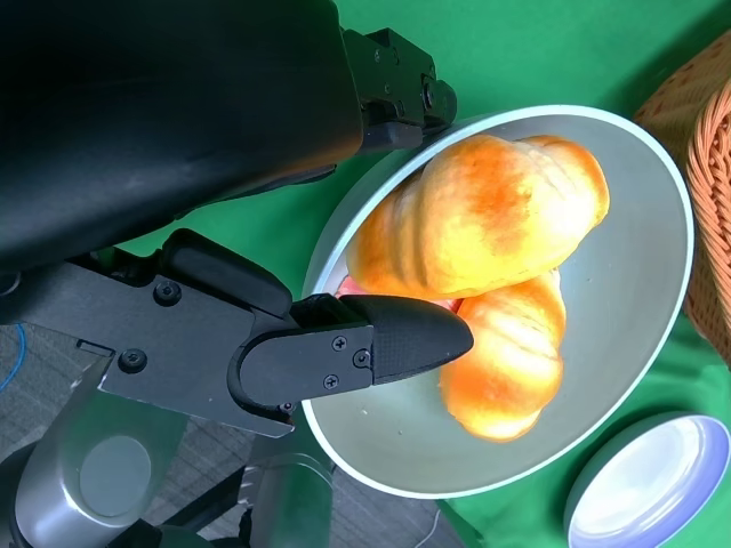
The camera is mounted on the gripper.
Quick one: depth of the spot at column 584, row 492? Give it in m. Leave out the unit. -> 0.406
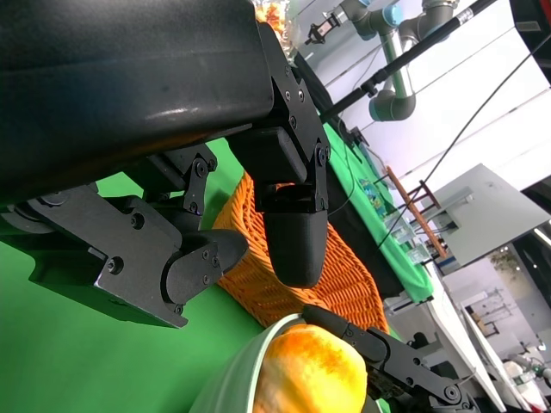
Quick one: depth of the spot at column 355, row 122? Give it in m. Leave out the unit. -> 1.920
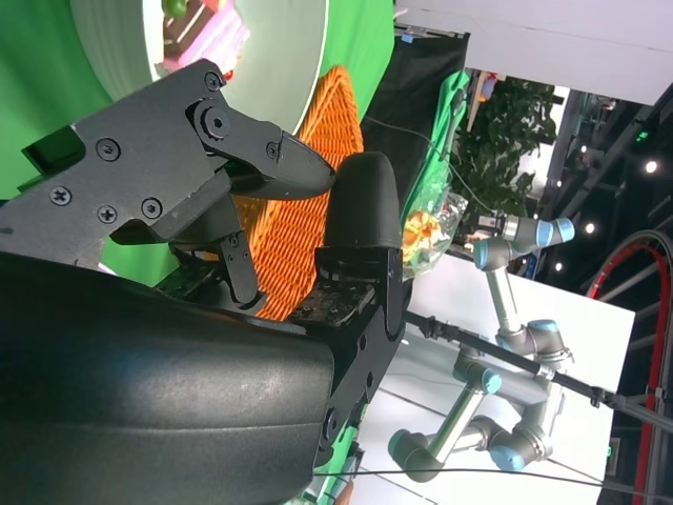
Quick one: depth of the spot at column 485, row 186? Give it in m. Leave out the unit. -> 4.260
